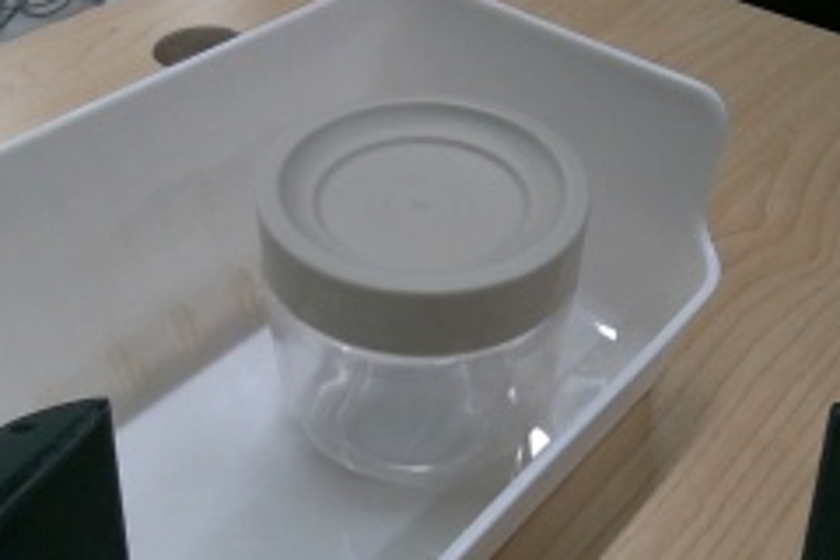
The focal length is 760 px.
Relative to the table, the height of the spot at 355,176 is 8.6 centimetres.
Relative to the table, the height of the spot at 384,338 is 8.0 centimetres.
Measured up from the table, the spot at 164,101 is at 8.7 centimetres.
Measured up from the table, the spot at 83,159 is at 8.3 centimetres.
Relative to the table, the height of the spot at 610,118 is 7.5 centimetres.
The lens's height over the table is 20.1 centimetres.
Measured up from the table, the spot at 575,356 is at 0.0 centimetres.
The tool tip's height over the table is 10.8 centimetres.
